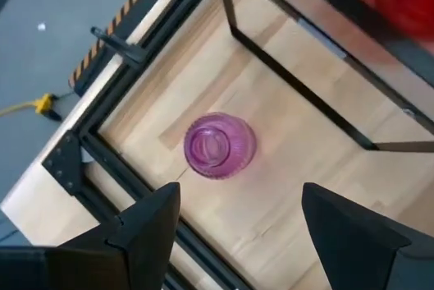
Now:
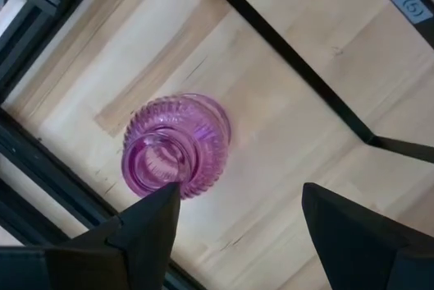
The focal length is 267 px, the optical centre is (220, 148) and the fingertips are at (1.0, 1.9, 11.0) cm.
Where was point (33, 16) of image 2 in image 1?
[125, 71]
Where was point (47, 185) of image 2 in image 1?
[126, 185]
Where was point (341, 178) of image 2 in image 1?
[348, 179]
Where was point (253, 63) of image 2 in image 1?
[272, 93]
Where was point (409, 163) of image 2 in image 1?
[407, 162]
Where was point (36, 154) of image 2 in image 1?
[119, 163]
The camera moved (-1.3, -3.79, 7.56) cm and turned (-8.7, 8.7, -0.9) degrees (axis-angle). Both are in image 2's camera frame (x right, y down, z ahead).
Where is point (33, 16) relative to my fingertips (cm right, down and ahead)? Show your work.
In image 1: (125, 71)
Lens distortion: small
Corrected for the turn = (125, 71) rotated by (8.7, -8.7, 0.9) degrees = (70, 15)
Parallax in x = 70 - 33 = 37 px
Pixels from centre = 70 - 220 = -150 px
Depth = (focal length · move right - pixels from centre · move ahead) / parallax = (267 · (-1.3) - (-150) · 7.56) / 37 = (-347.1 - (-1134)) / 37 = 786.9 / 37 = 21.3 cm
Right of the camera ≈ -15.2 cm
Down from the camera ≈ -10.7 cm
From the fingertips = (right, down, depth) - fingertips = (-15.2, -10.7, 21.3) - (1.0, 1.9, 11.0) = (-16.2, -12.6, 10.3) cm
Is that point where the fingertips would close? no
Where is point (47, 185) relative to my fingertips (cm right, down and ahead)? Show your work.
In image 1: (126, 185)
Lens distortion: small
Corrected for the turn = (126, 185) rotated by (8.7, -8.7, 0.9) degrees = (78, 143)
Parallax in y = 143 - 185 = -42 px
Pixels from centre = 143 - 148 = -5 px
Depth = (focal length · move down - pixels from centre · move ahead) / parallax = (267 · (-3.79) - (-5) · 7.56) / (-42) = (-1011.93 - (-37.8)) / (-42) = -974.13 / (-42) = 23.2 cm
Right of the camera ≈ -15.3 cm
Down from the camera ≈ 3.2 cm
From the fingertips = (right, down, depth) - fingertips = (-15.3, 3.2, 23.2) - (1.0, 1.9, 11.0) = (-16.3, 1.3, 12.2) cm
Is that point where the fingertips would close? no
